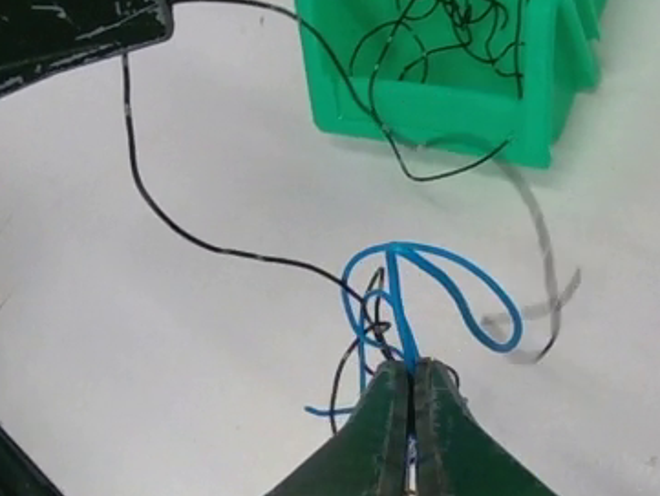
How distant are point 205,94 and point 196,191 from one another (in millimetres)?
64

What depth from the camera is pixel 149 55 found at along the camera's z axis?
1.685 feet

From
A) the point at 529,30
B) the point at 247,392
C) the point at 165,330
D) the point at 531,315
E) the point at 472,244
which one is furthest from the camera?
the point at 165,330

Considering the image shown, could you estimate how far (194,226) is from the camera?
442 mm

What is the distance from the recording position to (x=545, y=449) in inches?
12.09

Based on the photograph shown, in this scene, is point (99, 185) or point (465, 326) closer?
point (465, 326)

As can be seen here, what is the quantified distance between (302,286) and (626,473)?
0.18 meters

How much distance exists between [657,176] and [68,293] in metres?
0.33

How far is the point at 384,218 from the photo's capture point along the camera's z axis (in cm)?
38.6

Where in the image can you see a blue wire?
(459, 279)

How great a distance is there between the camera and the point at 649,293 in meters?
0.31

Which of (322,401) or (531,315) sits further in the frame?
(322,401)

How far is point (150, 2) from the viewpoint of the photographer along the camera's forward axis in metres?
0.19

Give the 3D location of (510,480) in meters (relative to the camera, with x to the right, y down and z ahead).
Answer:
(0.020, 0.026, 0.086)

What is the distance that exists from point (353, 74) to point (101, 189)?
0.611ft

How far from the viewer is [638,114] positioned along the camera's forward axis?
34.3cm

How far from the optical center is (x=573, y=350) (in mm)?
317

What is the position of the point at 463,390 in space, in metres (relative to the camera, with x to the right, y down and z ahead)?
(0.058, 0.061, 0.333)
